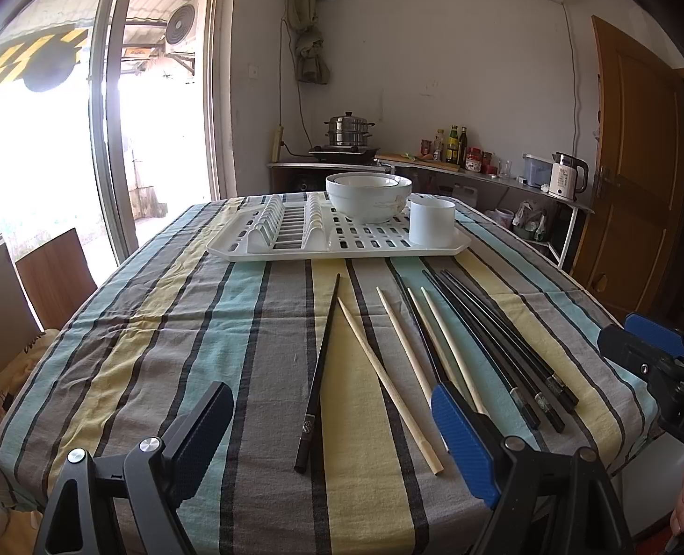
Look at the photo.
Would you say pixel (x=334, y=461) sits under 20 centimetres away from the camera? Yes
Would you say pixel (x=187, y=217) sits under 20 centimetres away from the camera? No
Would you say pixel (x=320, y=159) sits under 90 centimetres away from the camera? No
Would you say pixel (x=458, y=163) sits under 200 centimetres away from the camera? Yes
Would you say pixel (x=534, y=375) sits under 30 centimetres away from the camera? Yes
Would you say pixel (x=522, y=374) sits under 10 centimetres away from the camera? No
